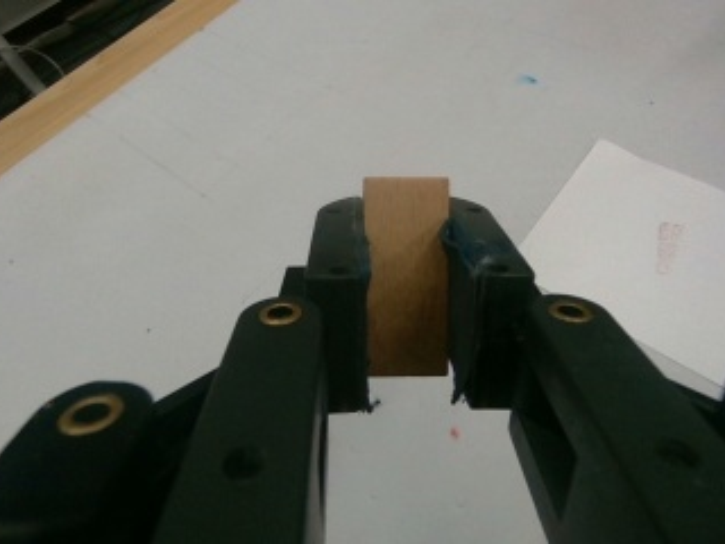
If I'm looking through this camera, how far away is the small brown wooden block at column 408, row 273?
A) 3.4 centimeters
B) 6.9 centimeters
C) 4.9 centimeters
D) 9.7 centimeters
D) 9.7 centimeters
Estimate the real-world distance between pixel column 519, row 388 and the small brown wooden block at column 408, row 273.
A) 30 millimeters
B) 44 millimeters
A) 30 millimeters
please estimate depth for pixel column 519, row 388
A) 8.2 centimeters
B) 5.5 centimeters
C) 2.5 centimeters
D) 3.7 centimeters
A) 8.2 centimeters
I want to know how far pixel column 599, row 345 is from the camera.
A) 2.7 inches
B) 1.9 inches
A) 2.7 inches
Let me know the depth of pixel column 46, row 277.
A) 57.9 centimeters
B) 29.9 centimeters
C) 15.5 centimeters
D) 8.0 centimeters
B) 29.9 centimeters
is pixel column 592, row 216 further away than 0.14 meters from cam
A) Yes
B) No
A) Yes
